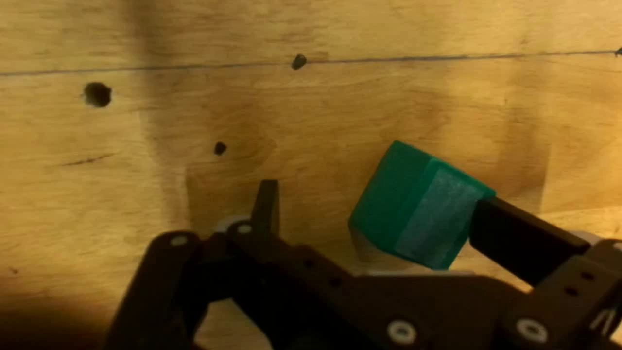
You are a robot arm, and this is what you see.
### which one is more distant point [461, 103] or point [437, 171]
point [461, 103]

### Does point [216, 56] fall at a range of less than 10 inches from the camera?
yes

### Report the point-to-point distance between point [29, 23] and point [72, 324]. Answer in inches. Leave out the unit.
4.9

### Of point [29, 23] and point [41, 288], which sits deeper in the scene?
point [41, 288]

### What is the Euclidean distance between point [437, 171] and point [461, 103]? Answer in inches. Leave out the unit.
1.7

